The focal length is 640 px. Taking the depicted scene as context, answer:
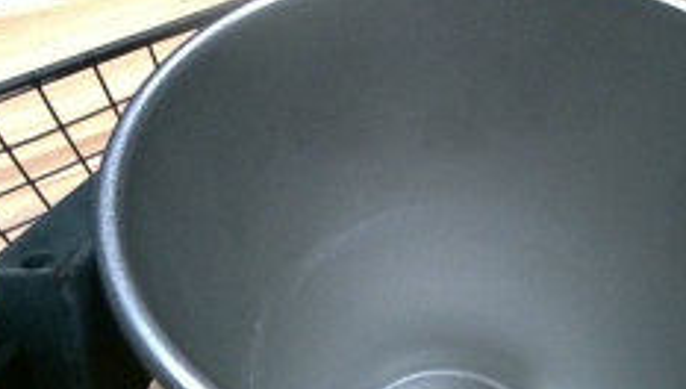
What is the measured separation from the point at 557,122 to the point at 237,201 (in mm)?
53

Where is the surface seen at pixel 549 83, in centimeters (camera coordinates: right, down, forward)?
(3.3, -1.8, 9.9)

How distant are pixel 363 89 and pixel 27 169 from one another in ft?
0.569

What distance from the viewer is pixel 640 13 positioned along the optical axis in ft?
0.276

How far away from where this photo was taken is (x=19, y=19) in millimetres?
287

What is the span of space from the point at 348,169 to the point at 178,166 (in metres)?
0.037

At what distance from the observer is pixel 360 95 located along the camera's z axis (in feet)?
0.335

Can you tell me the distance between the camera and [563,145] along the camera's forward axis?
104mm

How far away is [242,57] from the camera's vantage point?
0.283ft

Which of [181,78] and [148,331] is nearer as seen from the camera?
[148,331]

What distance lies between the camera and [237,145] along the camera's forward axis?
9.1cm

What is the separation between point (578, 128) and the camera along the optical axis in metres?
0.101

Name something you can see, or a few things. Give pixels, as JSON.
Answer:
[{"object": "steel cup", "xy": [493, 225]}]

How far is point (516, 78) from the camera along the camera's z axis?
3.96 inches

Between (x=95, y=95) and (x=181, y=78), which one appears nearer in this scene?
(x=181, y=78)

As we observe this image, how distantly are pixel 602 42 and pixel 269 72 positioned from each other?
0.049 metres

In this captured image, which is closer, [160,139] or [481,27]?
[160,139]

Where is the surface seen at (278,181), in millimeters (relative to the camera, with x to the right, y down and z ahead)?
(-10, -2, 100)
